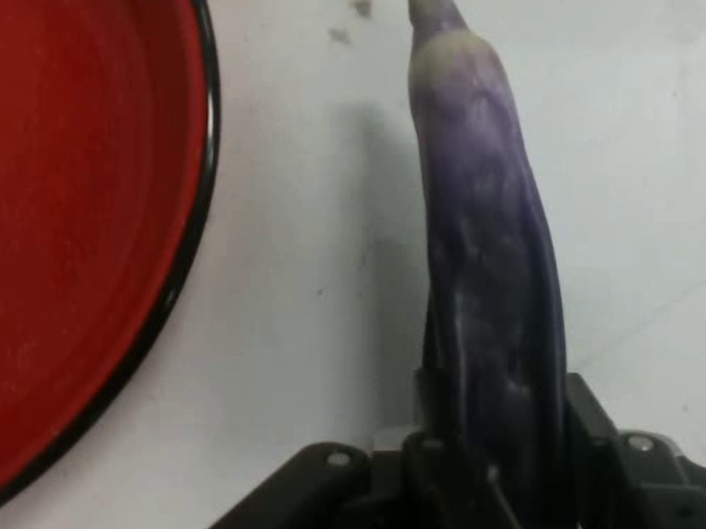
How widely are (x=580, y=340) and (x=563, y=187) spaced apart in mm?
44

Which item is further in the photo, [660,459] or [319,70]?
[319,70]

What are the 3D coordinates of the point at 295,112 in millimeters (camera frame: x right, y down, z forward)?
(-17, -46, 255)

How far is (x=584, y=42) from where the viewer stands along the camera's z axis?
249 millimetres

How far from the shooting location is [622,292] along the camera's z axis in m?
0.236

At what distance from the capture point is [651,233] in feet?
0.784

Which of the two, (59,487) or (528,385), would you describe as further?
(59,487)

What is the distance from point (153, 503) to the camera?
0.236m

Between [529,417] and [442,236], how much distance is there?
0.129ft

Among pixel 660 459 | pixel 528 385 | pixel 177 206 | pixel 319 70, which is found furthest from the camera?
pixel 319 70

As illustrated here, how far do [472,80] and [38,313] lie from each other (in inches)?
5.59

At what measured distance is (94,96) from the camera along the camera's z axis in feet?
0.827

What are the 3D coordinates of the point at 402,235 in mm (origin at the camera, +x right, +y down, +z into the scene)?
(14, -8, 243)

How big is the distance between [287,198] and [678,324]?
116mm

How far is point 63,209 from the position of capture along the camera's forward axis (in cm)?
24.7

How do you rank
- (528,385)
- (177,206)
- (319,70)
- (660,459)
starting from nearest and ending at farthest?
(660,459), (528,385), (177,206), (319,70)

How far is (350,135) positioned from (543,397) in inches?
4.65

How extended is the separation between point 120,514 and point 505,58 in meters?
0.169

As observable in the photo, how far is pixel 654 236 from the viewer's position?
23.9 centimetres

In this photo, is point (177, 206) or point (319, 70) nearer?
point (177, 206)

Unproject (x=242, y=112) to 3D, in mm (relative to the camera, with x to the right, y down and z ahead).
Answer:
(-33, -45, 255)

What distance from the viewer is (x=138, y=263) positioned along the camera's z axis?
0.774 feet

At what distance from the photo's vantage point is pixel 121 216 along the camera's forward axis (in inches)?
9.61
